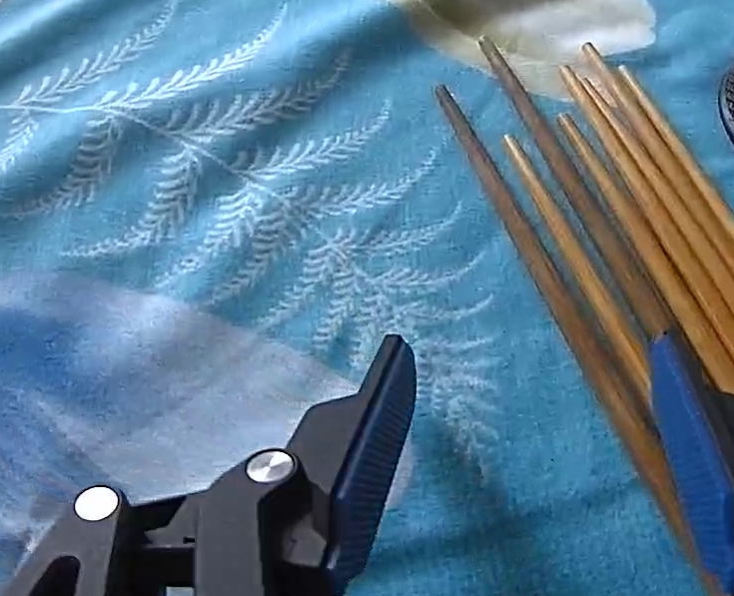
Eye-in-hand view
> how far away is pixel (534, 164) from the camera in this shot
0.172 meters
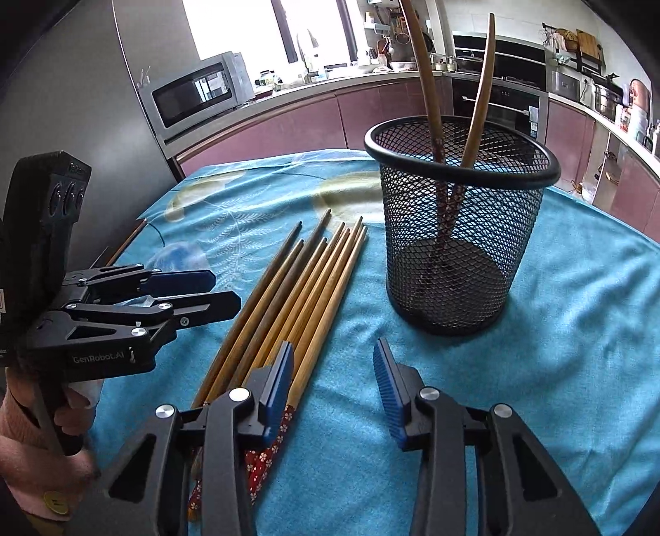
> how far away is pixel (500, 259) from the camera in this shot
0.091 meters
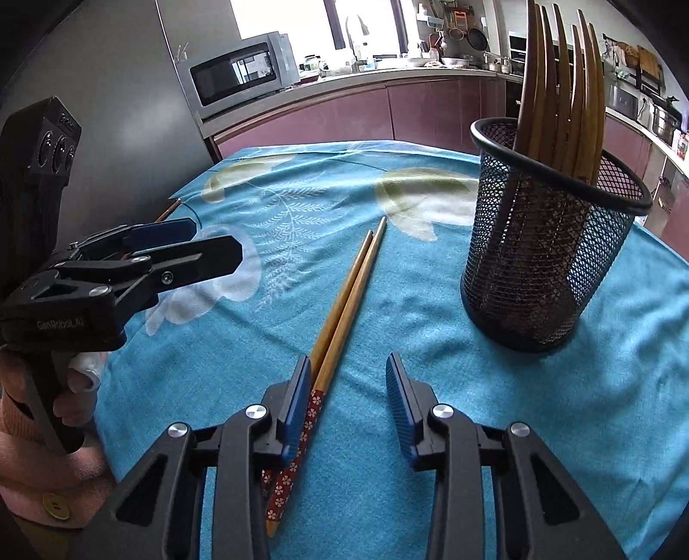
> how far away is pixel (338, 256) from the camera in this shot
0.192 meters
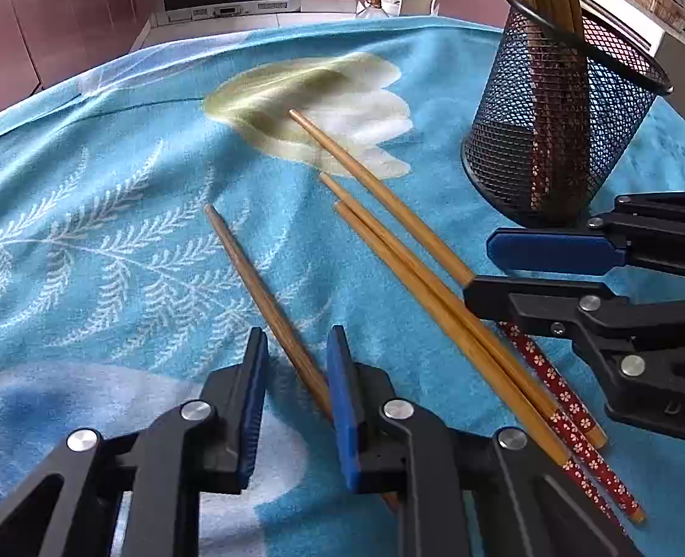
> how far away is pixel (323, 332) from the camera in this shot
0.137 meters
